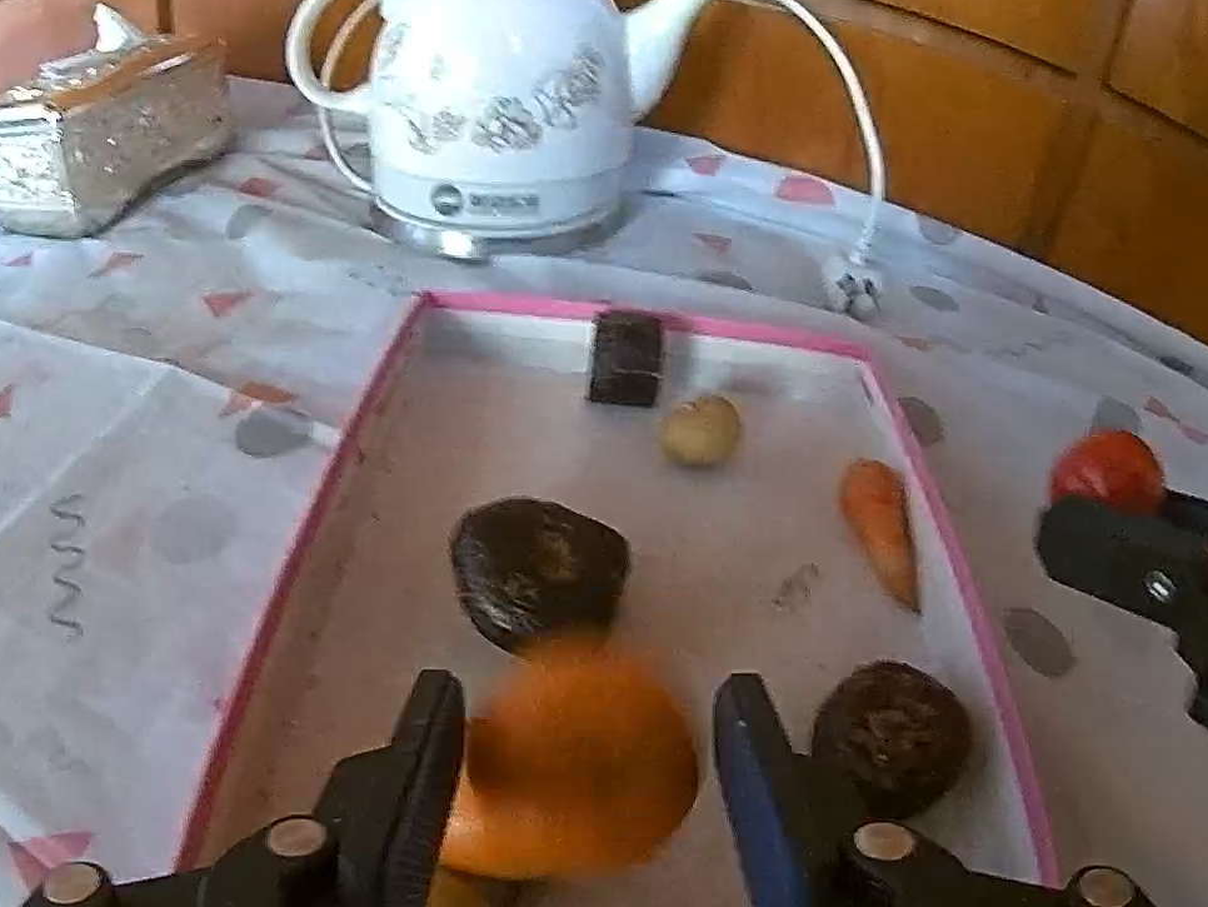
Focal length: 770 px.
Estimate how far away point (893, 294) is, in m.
0.406
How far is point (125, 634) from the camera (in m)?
0.191
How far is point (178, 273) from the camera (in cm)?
35.4
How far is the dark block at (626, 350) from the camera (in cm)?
28.5
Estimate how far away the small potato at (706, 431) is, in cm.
26.9
